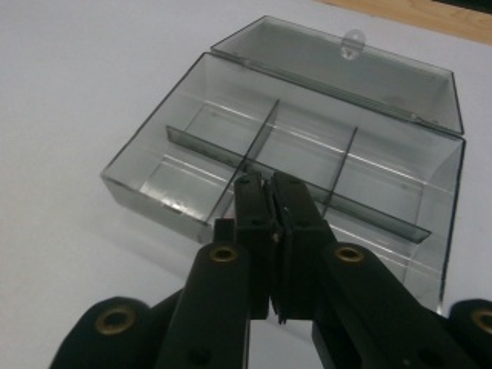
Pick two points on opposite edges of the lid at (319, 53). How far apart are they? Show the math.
Real span ≈ 19.7 cm
Edges: (245, 28), (457, 102)
Apparent span = sqrt((457 - 245)^2 + (102 - 28)^2) = 225 px
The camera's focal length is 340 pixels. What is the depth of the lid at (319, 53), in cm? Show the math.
Depth = focal length * real span / apparent span = 340 * 19.7 / 225 = 29.8 cm
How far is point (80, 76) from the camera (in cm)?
29.0
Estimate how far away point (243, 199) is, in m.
0.092
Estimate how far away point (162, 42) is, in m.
0.316
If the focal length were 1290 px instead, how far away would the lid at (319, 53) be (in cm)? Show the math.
Depth = focal length * real span / apparent span = 1290 * 19.7 / 225 = 112.9 cm
